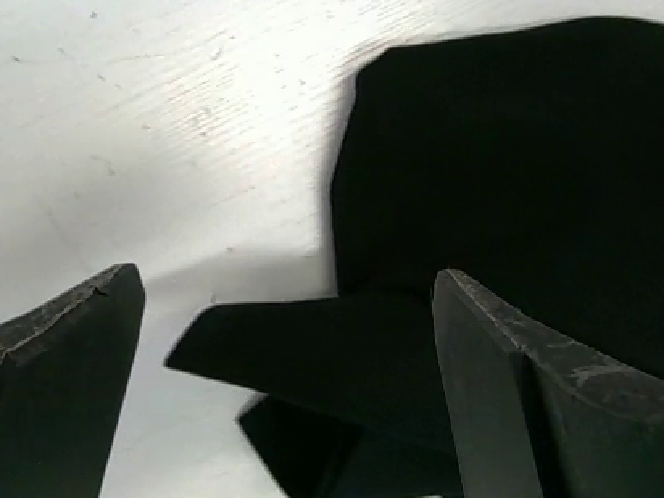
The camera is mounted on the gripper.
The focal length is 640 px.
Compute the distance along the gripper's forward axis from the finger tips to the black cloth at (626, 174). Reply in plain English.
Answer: To be level with the black cloth at (626, 174), the gripper must still advance 3.6 inches.
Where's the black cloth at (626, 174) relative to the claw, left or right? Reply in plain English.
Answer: Measured against the claw, the black cloth at (626, 174) lies right.
